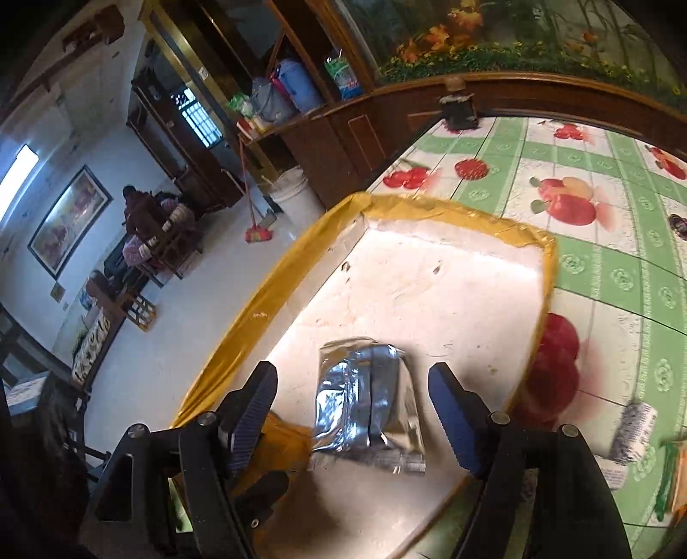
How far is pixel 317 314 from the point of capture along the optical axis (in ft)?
0.746

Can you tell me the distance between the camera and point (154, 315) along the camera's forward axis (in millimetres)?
2408

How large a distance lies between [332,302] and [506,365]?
148 mm

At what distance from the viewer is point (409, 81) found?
2.812ft

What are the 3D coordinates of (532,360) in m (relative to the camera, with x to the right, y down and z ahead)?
(0.110, 0.039, 0.129)

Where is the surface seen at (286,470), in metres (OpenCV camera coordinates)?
(-0.041, 0.110, 0.138)

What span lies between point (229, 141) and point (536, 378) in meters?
2.384

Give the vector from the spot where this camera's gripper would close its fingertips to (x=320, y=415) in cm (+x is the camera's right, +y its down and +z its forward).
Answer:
(-1.9, 3.6, 2.0)

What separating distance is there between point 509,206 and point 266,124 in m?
1.669

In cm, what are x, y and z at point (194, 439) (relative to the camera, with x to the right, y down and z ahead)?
(-4.7, 4.3, 6.0)

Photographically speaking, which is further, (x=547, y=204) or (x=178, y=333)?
(x=178, y=333)

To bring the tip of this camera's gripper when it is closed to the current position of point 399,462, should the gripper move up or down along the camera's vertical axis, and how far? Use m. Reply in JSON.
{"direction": "down", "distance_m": 0.051}

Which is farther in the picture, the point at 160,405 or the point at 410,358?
the point at 160,405

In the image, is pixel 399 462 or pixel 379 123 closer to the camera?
pixel 399 462

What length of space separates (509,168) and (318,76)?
1.298 metres

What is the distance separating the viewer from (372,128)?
1140mm

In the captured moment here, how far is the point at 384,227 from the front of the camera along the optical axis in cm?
24.6

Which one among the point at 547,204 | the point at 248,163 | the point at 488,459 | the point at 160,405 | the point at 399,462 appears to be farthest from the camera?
the point at 248,163

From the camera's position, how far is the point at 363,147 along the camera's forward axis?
1.220 m

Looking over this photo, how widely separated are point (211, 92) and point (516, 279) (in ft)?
7.144

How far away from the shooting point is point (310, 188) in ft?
5.630

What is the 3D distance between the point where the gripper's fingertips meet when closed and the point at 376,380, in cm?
2.4

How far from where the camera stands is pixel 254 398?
8.7cm

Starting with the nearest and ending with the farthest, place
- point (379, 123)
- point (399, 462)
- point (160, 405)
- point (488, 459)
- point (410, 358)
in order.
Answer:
point (488, 459), point (399, 462), point (410, 358), point (379, 123), point (160, 405)

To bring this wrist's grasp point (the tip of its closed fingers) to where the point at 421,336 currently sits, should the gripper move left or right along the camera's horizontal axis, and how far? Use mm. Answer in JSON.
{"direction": "right", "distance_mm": 48}

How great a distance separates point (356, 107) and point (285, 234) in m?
1.172

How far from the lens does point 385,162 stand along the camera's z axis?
0.360 m
